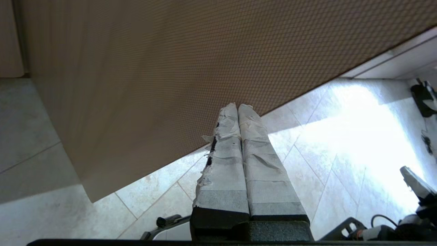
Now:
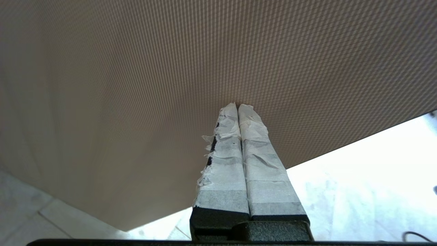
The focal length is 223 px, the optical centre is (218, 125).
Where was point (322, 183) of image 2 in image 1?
[314, 183]
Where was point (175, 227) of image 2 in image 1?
[178, 183]
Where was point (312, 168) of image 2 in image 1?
[307, 168]
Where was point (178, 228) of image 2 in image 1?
[180, 185]
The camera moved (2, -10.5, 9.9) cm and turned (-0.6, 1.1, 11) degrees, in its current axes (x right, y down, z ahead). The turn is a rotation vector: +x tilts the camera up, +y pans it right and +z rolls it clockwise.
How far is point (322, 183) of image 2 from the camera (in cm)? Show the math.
In image 1: (314, 183)
Lens distortion: small
Corrected for the turn = (314, 183) rotated by (0.6, -1.1, -11) degrees = (318, 161)
Parallax in y = 161 - 183 = -22 px
Pixels from centre = 161 - 125 = 36 px
Depth = (focal length × move down - pixels from centre × move ahead) / parallax = (223 × (-10.5) - 36 × 9.9) / (-22) = (-2341.5 - 356.4) / (-22) = -2697.9 / (-22) = 122.6 cm
